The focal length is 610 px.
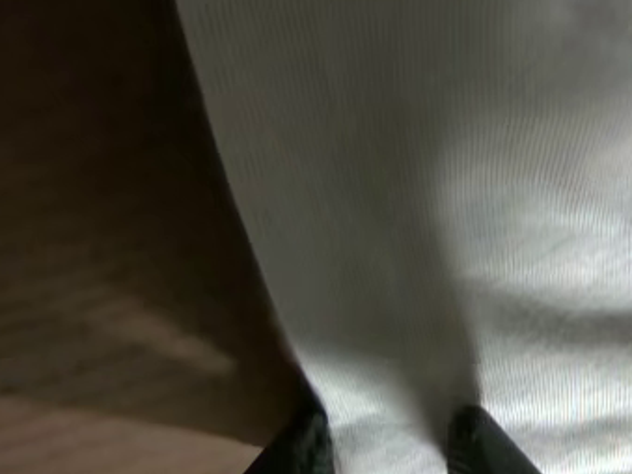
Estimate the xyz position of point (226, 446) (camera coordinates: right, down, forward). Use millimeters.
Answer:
(-14, 33, 99)

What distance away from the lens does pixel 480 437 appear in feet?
0.256

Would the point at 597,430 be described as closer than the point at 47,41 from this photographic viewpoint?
No

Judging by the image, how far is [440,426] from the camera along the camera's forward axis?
9.2 centimetres

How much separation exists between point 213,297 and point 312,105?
2.9 cm

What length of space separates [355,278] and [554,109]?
0.107 feet

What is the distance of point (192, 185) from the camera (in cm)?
7.3

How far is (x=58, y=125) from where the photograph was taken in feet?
0.226

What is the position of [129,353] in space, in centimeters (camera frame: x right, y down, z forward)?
(-2.5, 1.6, 8.6)

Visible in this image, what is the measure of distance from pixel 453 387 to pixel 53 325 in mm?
55

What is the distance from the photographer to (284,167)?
7.2 cm

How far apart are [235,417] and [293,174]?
4.3cm

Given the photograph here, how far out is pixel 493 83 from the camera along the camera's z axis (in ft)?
0.219

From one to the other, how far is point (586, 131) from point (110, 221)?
0.058m

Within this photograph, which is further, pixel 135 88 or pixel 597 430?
pixel 597 430

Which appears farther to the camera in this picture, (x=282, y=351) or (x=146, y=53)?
(x=282, y=351)

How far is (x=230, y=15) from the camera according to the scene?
63 millimetres

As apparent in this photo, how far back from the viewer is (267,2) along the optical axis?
0.063 metres

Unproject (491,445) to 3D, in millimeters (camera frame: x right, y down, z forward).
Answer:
(22, 26, 75)

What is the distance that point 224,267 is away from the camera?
78 millimetres

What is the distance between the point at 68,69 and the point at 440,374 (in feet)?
0.201
